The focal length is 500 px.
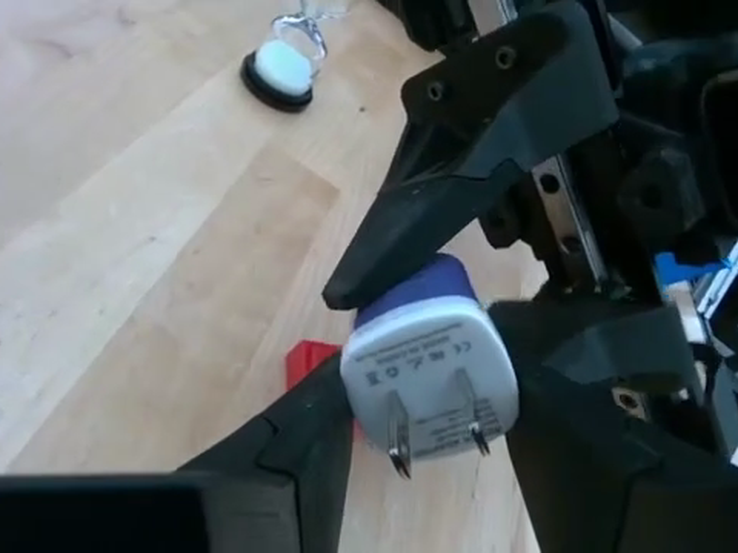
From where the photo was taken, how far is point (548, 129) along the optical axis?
111 mm

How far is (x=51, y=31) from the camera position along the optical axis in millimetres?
238

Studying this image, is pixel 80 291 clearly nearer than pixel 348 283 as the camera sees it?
No

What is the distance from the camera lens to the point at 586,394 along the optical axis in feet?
0.268

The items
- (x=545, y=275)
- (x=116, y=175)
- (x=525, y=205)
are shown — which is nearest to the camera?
(x=525, y=205)

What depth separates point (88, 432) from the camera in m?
0.155

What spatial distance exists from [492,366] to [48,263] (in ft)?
0.541

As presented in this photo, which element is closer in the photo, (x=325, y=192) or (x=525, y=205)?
(x=525, y=205)

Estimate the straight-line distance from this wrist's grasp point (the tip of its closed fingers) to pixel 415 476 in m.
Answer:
0.119

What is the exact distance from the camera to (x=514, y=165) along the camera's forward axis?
0.365 ft

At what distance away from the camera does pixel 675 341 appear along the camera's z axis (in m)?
0.125

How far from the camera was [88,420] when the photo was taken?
156 millimetres

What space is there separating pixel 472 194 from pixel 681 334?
69mm

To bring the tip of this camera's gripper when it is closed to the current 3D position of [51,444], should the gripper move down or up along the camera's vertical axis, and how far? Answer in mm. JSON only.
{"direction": "down", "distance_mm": 30}

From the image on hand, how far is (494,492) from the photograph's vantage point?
22.7cm

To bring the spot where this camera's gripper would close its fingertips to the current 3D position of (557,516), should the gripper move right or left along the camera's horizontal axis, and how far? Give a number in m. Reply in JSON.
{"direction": "right", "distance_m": 0.018}

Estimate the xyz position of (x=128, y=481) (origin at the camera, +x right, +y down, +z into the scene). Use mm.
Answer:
(-17, 15, 36)

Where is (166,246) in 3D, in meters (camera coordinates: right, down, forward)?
(-0.083, -0.012, 0.207)

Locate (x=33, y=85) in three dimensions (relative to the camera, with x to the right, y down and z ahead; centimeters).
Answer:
(-14.5, -8.3, 21.6)

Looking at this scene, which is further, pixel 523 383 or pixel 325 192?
pixel 325 192

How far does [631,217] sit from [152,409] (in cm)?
16.0

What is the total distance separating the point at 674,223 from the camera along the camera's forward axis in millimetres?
126

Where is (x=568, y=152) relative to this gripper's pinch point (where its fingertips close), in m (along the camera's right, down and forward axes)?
(0.042, -0.054, 0.025)

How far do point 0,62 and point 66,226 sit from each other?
88mm

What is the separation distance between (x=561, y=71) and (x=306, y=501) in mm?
99

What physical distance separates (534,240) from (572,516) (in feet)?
0.345

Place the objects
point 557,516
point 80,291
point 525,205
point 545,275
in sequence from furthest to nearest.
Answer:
point 545,275, point 80,291, point 525,205, point 557,516
